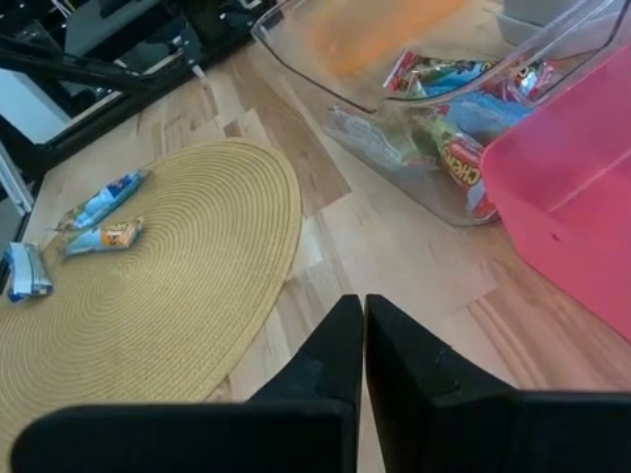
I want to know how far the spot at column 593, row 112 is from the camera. 223 millimetres
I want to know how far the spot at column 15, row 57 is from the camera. 604 millimetres
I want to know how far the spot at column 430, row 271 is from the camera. 259 millimetres
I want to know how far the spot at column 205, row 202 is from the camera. 421 millimetres
